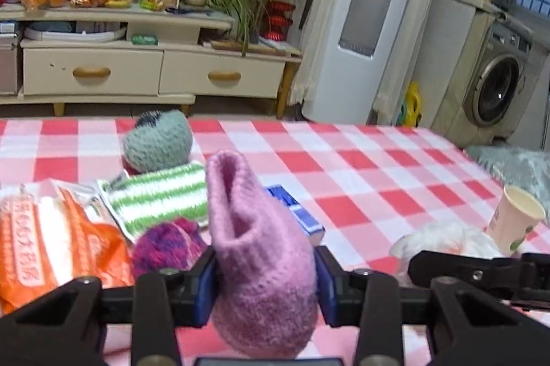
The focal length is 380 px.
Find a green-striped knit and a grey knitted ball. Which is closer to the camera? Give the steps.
Green-striped knit: at (157, 196), depth ≈ 33.4 cm
Grey knitted ball: at (157, 140), depth ≈ 37.6 cm
Depths: 33.4 < 37.6
Answer: green-striped knit
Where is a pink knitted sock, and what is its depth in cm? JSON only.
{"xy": [258, 257], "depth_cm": 11.6}
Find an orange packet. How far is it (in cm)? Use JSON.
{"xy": [53, 247], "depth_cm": 19.5}
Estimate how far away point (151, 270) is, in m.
0.218
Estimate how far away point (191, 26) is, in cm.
131.4
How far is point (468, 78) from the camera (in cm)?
164.8
